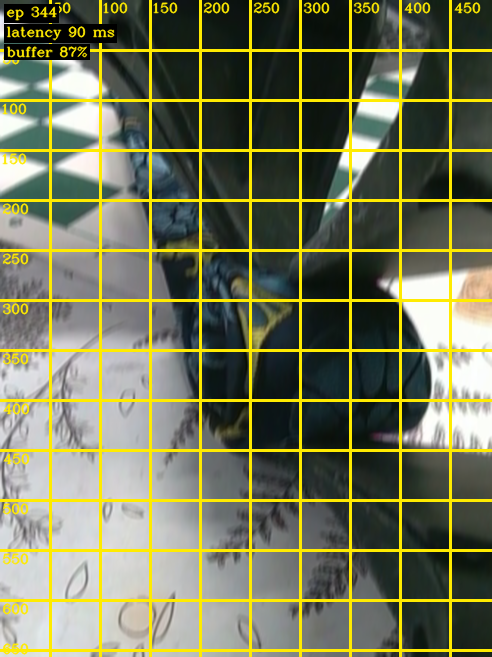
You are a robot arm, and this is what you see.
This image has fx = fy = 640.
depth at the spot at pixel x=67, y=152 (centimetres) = 27.9
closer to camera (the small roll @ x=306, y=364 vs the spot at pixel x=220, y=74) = small roll @ x=306, y=364
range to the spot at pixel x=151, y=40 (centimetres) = 15.6
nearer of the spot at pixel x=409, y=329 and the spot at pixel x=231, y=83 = spot at pixel x=409, y=329
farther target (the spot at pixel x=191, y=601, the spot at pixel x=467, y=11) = spot at pixel x=191, y=601
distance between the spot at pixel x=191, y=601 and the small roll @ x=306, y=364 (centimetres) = 5.2
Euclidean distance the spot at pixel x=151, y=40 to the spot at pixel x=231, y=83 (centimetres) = 2.3
